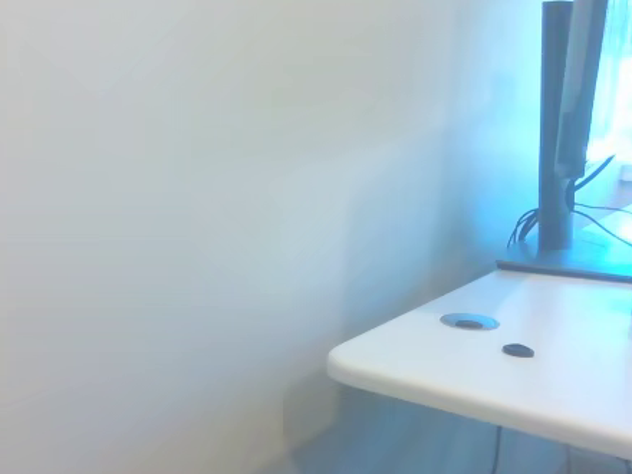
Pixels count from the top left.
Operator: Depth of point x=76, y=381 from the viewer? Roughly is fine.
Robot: 70 centimetres.
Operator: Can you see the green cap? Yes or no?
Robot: No.
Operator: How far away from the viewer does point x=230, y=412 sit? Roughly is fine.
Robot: 90 centimetres.
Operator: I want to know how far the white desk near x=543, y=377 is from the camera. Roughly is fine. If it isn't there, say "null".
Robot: 85 centimetres.
